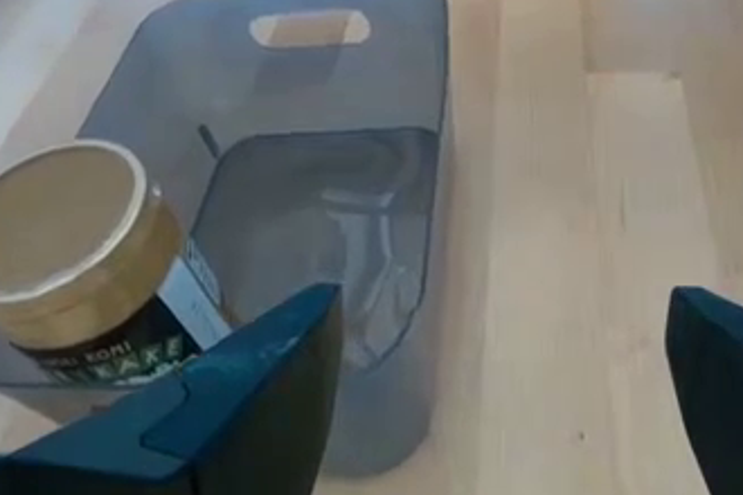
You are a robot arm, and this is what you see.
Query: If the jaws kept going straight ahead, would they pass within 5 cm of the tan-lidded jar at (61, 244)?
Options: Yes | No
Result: No
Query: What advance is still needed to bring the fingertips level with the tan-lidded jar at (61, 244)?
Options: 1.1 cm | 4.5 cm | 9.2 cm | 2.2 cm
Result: 9.2 cm
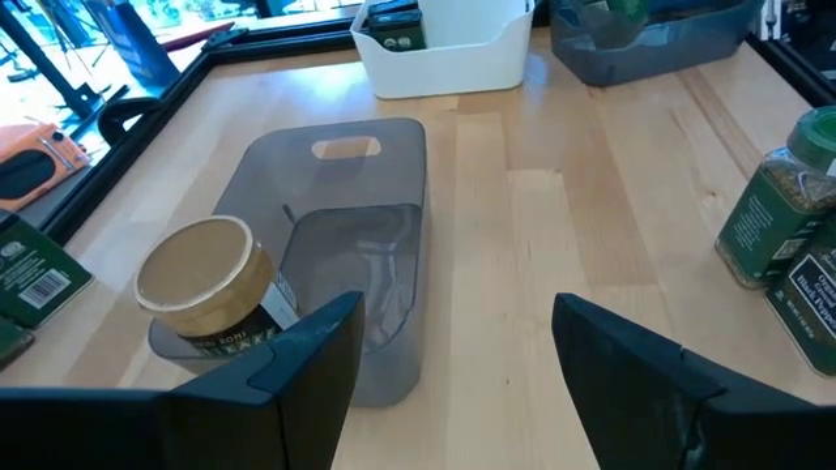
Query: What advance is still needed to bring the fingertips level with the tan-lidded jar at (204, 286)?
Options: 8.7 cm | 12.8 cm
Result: 8.7 cm
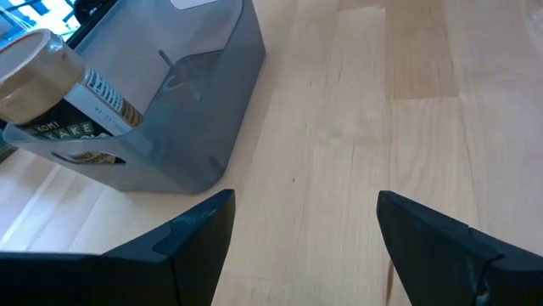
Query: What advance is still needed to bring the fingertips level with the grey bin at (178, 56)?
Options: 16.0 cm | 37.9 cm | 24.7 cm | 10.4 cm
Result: 24.7 cm
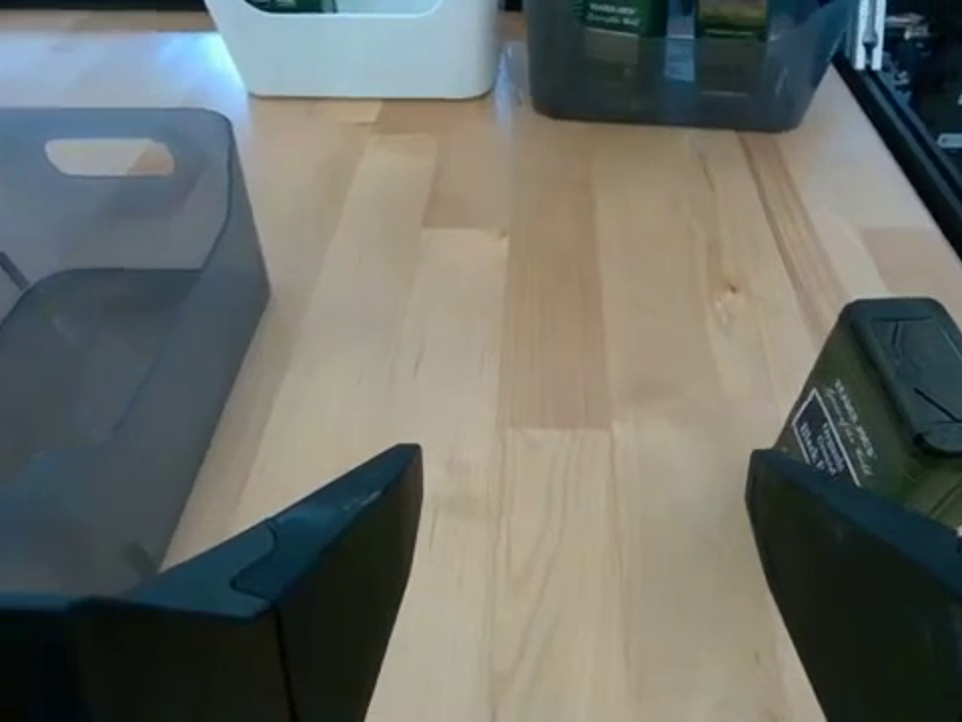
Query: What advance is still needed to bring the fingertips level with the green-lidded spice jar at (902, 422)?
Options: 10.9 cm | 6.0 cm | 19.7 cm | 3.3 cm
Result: 6.0 cm
